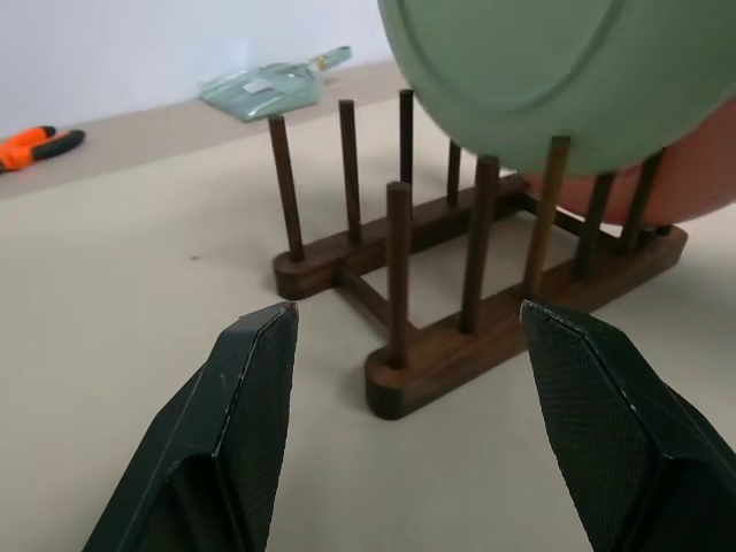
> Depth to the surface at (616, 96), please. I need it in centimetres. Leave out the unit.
15.9
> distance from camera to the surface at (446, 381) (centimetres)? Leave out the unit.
18.8
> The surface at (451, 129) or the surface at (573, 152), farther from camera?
surface at (451, 129)
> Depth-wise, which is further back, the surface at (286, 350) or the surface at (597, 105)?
surface at (597, 105)
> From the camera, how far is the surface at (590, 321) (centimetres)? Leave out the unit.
8.1
